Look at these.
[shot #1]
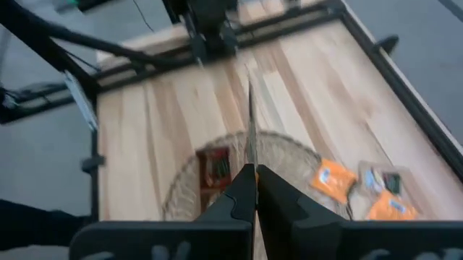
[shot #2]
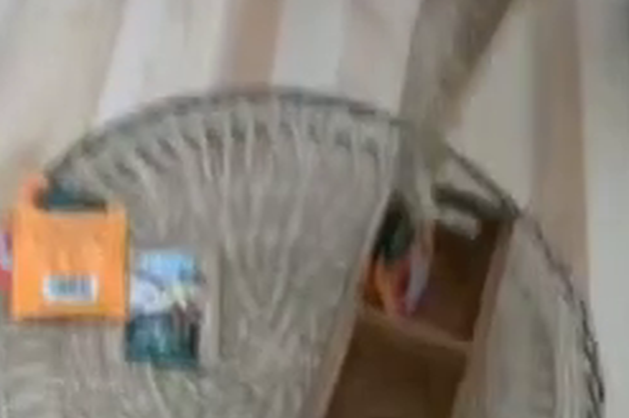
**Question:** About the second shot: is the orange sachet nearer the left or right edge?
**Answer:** Left.

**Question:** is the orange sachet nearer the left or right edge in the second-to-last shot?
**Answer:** Right.

